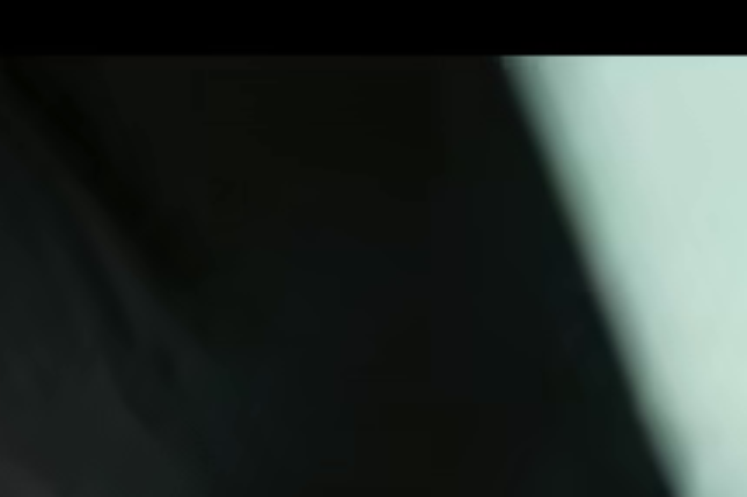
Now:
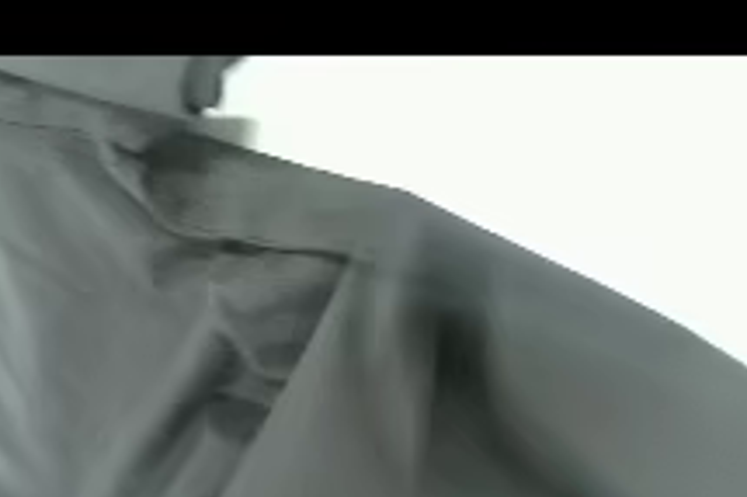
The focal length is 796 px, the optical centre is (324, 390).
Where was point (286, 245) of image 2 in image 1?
out of view
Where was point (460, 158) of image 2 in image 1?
out of view
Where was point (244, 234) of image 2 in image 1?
out of view
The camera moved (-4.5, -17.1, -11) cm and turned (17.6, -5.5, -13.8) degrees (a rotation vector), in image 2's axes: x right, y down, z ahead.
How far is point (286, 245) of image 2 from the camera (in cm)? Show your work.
In image 1: out of view, so can't triangulate
Depth by eye ≈ 30.4 cm
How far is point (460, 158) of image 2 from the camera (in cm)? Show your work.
In image 1: out of view, so can't triangulate
Depth by eye ≈ 25.8 cm
